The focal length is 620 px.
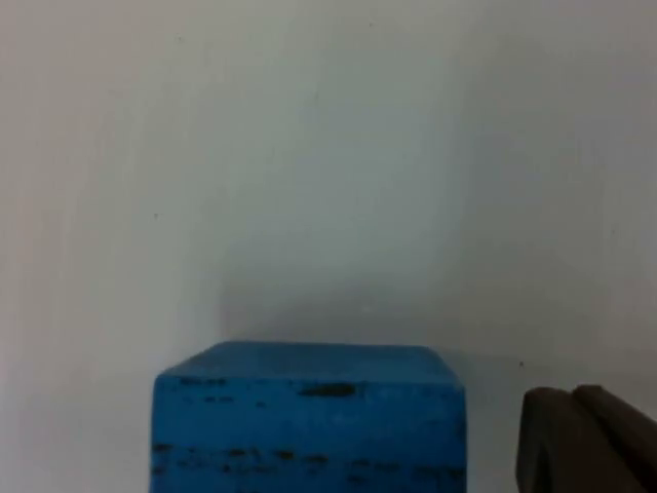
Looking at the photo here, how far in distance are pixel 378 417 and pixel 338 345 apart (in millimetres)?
48

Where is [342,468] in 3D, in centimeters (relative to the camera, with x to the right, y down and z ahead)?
(0.3, 3.5, 10.7)

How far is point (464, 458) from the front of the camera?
0.345 feet

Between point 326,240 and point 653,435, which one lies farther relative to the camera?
point 326,240

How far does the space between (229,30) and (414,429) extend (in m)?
0.117

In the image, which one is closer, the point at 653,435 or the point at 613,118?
the point at 653,435

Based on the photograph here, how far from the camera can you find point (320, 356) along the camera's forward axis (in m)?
0.134

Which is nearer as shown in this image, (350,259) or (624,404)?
(624,404)

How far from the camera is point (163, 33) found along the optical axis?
16.9 cm

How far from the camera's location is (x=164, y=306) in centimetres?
16.4

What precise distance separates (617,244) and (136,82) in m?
0.131

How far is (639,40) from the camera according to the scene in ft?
0.523

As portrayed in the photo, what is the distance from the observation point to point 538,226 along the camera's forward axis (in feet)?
0.520

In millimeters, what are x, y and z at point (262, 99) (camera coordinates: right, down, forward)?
(-17, -44, 166)

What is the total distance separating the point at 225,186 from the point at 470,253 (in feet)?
0.217

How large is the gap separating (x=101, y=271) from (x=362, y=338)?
0.071 meters

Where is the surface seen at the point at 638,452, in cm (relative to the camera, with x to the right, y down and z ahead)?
(4.6, 2.8, 9.4)

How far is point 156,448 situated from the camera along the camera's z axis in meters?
0.109

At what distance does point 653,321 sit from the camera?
0.508ft

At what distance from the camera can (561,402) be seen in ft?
0.360

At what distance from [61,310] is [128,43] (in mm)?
74
